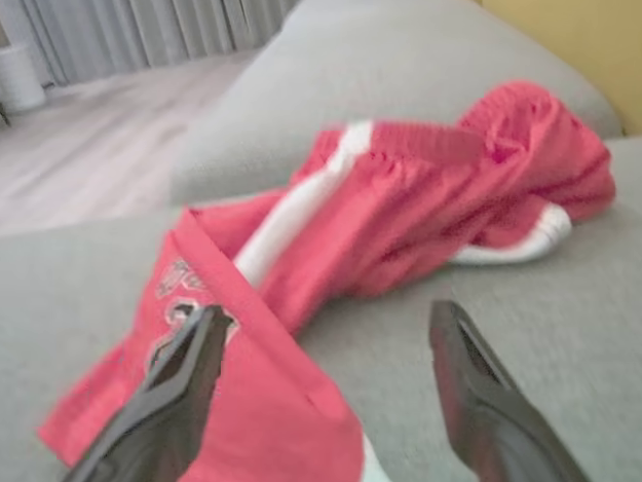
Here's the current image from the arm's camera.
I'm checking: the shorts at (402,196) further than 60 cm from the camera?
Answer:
No
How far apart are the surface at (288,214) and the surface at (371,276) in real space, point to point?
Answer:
5 cm
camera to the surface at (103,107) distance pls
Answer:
266 cm
